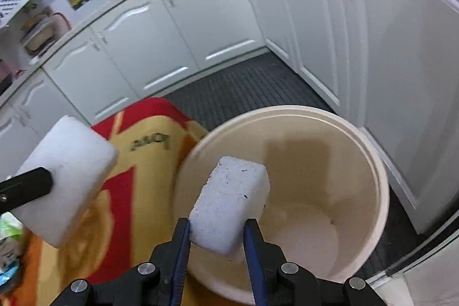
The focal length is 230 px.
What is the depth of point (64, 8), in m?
1.21
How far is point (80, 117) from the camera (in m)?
1.42
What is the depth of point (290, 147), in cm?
34.8
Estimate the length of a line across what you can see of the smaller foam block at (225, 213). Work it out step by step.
Actual size ≈ 6.1 cm
Endpoints: (209, 252), (248, 160)
Size in the image = √((248 - 209)² + (252 - 160)²) = 100 px
